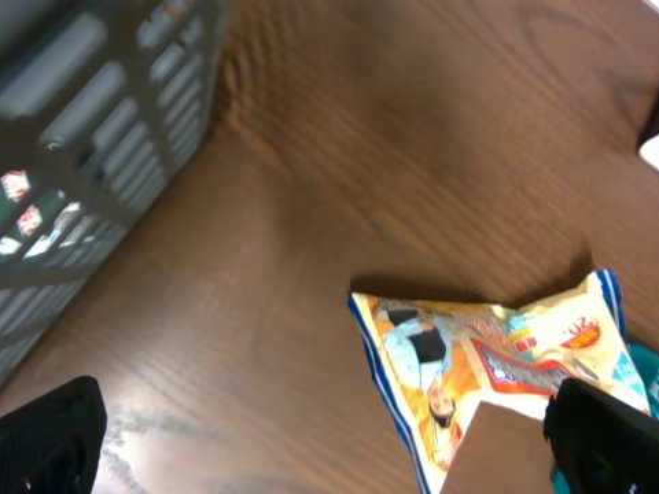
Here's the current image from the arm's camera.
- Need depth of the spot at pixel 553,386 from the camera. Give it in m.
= 0.280
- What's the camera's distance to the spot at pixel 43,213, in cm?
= 14.4
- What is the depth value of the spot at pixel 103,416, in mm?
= 95
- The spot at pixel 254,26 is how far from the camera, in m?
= 0.341
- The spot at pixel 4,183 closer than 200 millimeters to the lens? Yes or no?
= Yes.
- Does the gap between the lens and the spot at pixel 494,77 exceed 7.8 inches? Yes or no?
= Yes.
